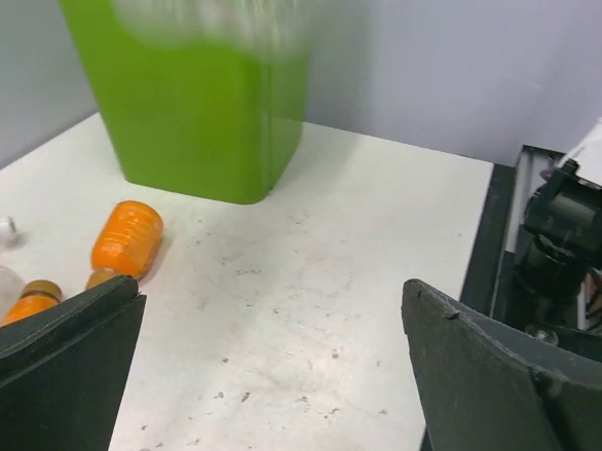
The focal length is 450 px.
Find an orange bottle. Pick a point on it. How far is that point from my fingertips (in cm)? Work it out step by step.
Where the fingertips would meet: pixel (268, 286), depth ≈ 14.9 cm
Orange bottle: pixel (130, 237), depth ≈ 49.5 cm
Forward = object depth - fingertip depth = 49.5 - 14.9 = 34.6 cm
Right of the fingertips ≈ -16.6 cm
Down from the fingertips ≈ -1.4 cm
Distance = √(forward² + right² + down²) = √(34.6² + (-16.6)² + (-1.4)²) = 38.4 cm
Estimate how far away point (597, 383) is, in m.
0.063
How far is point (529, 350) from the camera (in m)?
0.085
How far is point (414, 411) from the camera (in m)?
0.397
